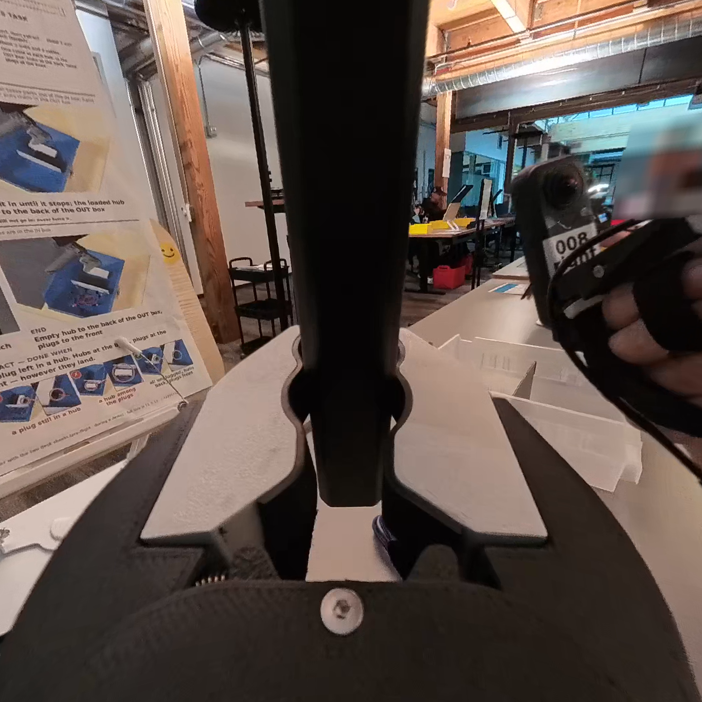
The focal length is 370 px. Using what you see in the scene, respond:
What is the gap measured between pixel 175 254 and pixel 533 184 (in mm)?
387

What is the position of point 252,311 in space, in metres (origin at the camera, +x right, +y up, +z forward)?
(-0.688, 0.266, 2.587)

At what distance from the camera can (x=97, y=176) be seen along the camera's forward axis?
37.7cm

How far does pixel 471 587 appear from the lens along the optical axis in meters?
0.051

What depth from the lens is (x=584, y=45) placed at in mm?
4442

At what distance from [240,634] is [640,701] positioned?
5.0 centimetres

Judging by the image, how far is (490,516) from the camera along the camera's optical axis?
65 millimetres

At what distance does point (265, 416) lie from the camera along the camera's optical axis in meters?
0.087

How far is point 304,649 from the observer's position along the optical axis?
46 millimetres

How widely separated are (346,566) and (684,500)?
401 millimetres

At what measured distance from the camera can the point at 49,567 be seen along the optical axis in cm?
5.8

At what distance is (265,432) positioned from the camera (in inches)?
3.27

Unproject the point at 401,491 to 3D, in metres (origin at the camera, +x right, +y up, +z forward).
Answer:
(0.010, -0.027, 0.070)

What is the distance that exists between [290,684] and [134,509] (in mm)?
42

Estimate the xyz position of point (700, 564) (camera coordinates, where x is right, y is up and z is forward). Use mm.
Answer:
(338, -208, 346)

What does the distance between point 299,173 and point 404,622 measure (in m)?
0.067

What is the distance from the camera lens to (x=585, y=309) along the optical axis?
20.3 cm
